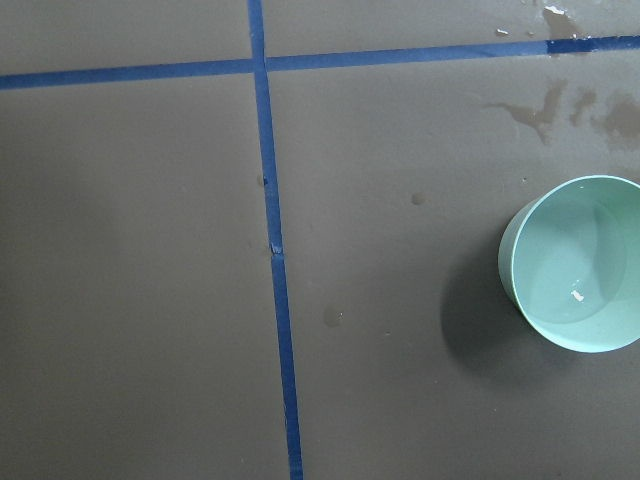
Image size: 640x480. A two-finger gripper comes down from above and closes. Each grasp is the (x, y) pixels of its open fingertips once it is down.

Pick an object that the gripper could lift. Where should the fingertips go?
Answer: [[481, 225], [522, 240]]

